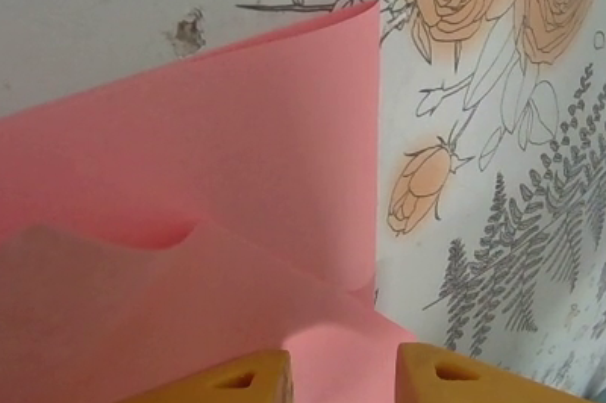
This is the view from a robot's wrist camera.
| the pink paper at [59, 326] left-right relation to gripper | left |
